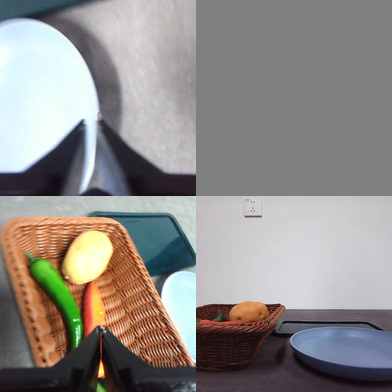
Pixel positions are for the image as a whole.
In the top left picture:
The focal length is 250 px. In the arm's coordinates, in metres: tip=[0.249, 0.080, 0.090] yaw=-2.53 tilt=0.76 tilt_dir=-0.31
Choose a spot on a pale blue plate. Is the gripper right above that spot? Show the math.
Pale blue plate: pixel (10, 105)
Spot straight below the gripper: (146, 135)
Gap right in the image ~ -0.138 m
Gap up in the image ~ 0.027 m
Image right, in the arm's axes = (cos(yaw), sin(yaw)) = (cos(-2.53), sin(-2.53)) = (-0.819, -0.574)
Image up, in the arm's axes = (-sin(yaw), cos(yaw)) = (0.574, -0.819)
Move = gap right * image right + gap up * image up = -0.138 * (-0.819, -0.574) + 0.027 * (0.574, -0.819) = (0.129, 0.057) m
New position = tip + move = (0.249, 0.080) + (0.129, 0.057) = (0.378, 0.137) m
Length of the move = sqrt(0.129**2 + 0.057**2) = 0.141 m
Lined up (within 0.02 m)? 0.141 >= 0.02, so no
